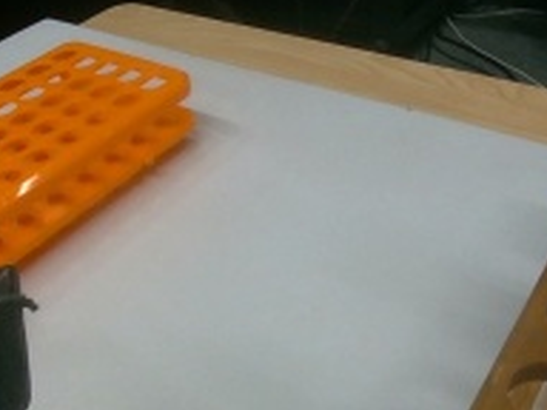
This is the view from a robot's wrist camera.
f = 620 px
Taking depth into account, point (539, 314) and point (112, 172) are 10.5 inches apart.
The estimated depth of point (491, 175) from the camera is 14.1 inches.
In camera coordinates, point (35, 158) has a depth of 13.6 inches.
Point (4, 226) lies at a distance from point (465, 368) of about 9.7 inches.
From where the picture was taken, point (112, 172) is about 14.6 inches away.
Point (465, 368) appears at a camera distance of 10.2 inches.
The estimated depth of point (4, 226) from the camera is 13.2 inches.
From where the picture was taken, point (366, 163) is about 15.0 inches away.
